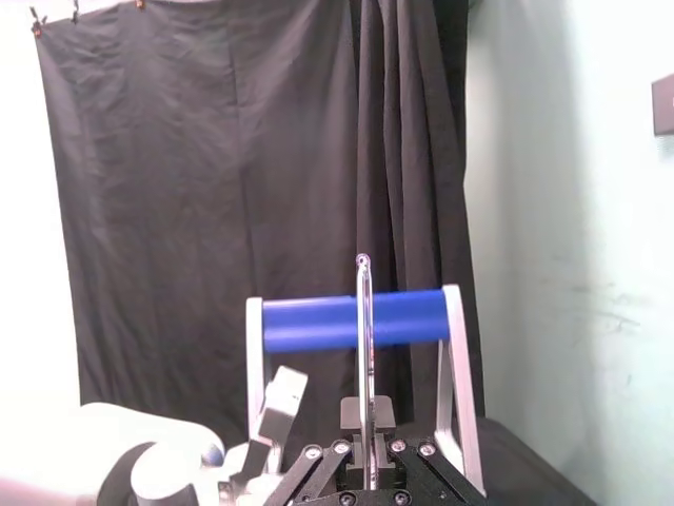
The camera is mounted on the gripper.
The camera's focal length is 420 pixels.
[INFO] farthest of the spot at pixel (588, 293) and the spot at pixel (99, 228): The spot at pixel (99, 228)
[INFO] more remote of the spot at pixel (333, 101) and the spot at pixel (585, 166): The spot at pixel (333, 101)
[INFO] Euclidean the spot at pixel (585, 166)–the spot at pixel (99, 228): 144.4 cm
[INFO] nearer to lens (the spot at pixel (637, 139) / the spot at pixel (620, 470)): The spot at pixel (637, 139)
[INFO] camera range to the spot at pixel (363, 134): 109.9 cm
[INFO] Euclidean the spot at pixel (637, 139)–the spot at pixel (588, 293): 32.5 cm
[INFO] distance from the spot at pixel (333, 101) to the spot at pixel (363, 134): 18.7 cm
